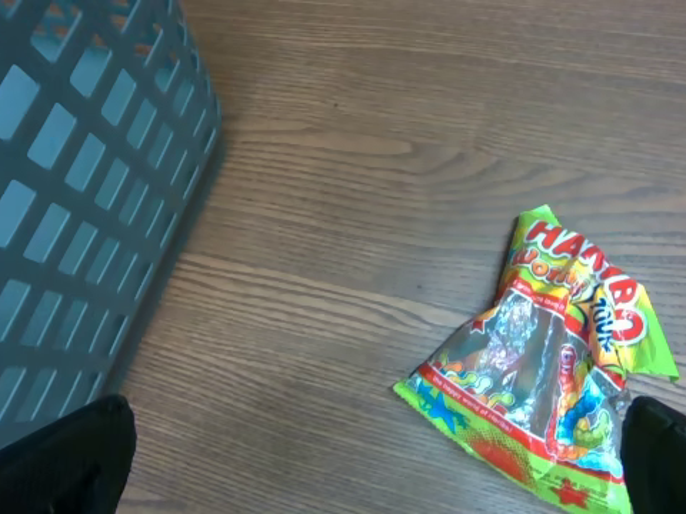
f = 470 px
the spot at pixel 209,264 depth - 355 mm
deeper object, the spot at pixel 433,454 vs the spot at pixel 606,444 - the spot at pixel 433,454
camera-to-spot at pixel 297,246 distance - 348 mm
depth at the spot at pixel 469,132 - 356 mm
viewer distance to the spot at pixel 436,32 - 391 mm
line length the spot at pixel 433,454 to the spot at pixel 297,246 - 171 mm
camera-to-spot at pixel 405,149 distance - 360 mm
